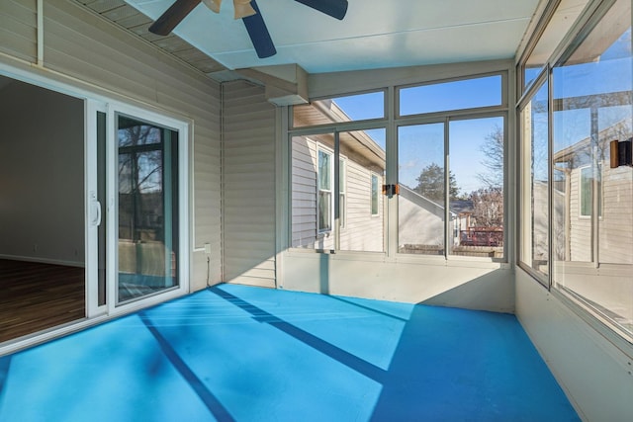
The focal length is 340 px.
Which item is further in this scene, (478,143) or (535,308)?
(478,143)

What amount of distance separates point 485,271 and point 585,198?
179 centimetres

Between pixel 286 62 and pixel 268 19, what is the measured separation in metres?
1.05

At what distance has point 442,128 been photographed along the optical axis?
3895mm

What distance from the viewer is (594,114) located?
1.95m

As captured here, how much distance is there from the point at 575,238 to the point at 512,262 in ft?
4.91

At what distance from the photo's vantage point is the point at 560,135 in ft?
7.95

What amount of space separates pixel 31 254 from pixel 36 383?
19.5 ft

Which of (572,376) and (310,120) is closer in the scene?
(572,376)

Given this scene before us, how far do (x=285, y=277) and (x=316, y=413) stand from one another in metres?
2.78

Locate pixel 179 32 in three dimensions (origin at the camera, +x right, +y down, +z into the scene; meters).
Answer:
(-1.33, -1.74, 3.35)

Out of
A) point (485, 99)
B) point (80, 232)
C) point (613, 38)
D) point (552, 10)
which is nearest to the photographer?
point (613, 38)

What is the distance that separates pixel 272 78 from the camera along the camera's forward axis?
4.21m

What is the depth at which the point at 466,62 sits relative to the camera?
3729mm

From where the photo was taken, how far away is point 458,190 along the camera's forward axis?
381cm

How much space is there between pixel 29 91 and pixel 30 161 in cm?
134

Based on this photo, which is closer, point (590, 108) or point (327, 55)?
point (590, 108)

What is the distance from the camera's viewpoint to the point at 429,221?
396 cm

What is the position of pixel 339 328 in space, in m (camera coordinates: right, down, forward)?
(0.22, 1.10, 3.21)

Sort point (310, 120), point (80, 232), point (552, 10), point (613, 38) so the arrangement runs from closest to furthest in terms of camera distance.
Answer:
point (613, 38), point (552, 10), point (310, 120), point (80, 232)

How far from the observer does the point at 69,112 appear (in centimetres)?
637

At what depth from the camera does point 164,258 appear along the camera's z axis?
416 centimetres

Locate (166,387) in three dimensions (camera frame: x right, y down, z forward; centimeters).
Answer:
(-95, 112, 218)
